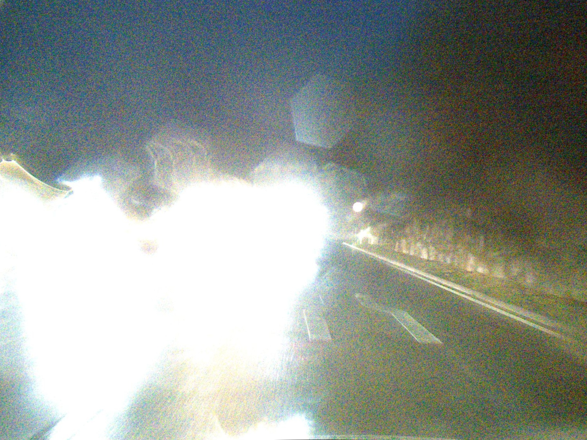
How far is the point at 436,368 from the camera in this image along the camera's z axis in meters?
6.39

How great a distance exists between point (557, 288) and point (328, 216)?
2975 cm

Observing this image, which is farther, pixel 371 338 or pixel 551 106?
pixel 551 106

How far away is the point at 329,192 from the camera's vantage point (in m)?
40.4

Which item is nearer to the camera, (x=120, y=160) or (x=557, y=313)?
(x=557, y=313)

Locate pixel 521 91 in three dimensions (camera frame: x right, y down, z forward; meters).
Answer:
(10.15, -5.43, 25.86)

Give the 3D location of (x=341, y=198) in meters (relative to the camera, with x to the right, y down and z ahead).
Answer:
(3.24, -1.37, 40.31)

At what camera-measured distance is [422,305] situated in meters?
10.8

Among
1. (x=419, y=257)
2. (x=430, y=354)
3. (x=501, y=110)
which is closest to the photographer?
(x=430, y=354)

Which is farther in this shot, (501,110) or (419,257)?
(501,110)

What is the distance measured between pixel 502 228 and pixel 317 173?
2633 cm

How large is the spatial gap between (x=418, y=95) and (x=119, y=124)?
22.9 meters

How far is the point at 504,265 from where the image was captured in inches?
549

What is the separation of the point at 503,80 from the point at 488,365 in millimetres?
19138

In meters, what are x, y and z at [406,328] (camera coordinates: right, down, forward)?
(1.68, 1.53, 8.73)

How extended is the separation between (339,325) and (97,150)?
41.4 m

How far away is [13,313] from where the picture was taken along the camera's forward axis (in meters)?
9.72

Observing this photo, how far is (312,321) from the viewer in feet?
30.7

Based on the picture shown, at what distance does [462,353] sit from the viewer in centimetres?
724

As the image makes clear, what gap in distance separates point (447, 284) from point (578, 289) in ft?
14.7

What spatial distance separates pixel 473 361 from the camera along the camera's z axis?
21.8 feet

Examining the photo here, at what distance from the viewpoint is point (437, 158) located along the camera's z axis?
34406 mm

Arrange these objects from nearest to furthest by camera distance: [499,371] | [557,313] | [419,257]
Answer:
[499,371]
[557,313]
[419,257]
